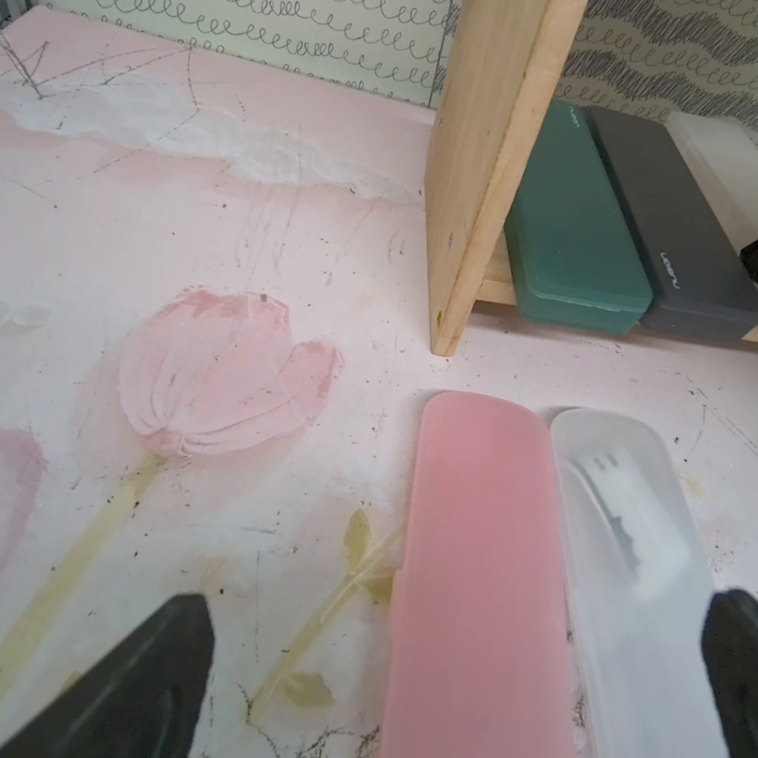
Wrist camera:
To move the black case near 709,306 away from the middle of the image, do I slide it right or left?

right

Which direction, left or right, would you tug the black case near 709,306 to get it farther from the middle of the image?

right

